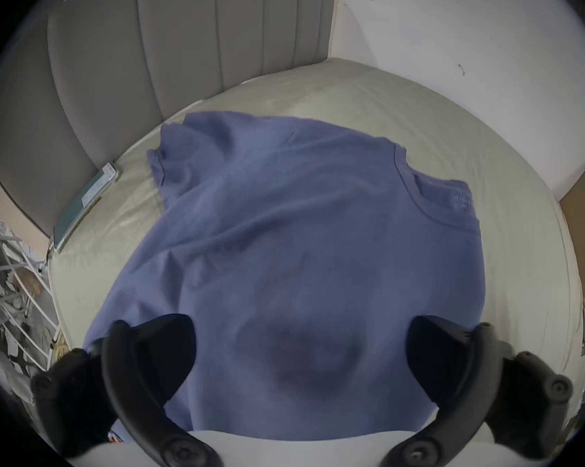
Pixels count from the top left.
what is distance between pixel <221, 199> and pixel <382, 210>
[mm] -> 154
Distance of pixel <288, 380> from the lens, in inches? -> 4.3
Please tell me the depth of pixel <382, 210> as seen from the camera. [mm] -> 175
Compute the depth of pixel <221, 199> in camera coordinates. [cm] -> 17.0
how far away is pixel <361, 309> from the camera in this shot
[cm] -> 13.4
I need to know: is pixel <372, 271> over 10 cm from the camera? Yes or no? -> yes
